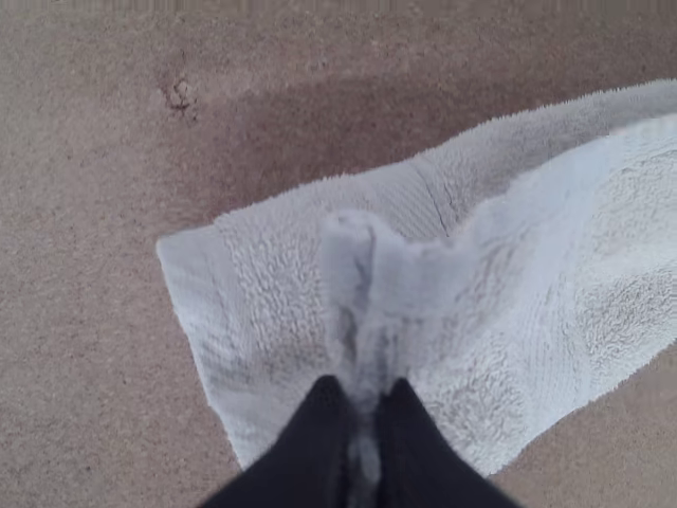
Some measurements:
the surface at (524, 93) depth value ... 8.5 in
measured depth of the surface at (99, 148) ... 7.6 in
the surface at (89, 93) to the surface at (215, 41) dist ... 2.1 in
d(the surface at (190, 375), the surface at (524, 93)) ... 6.5 in
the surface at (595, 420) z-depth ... 8.3 in
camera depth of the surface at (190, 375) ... 7.6 in
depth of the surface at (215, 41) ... 7.9 in
